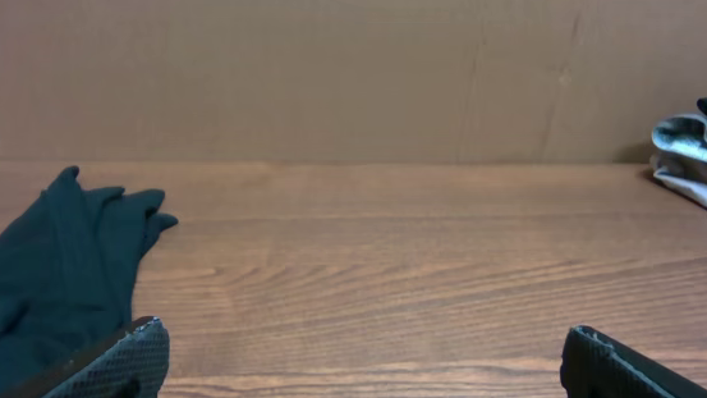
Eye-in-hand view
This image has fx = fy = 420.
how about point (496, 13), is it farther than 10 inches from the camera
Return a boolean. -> True
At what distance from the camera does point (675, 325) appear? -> 13.7 inches
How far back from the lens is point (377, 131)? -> 24.0 inches
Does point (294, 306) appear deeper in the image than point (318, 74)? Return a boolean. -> False
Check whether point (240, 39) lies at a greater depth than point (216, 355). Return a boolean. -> True
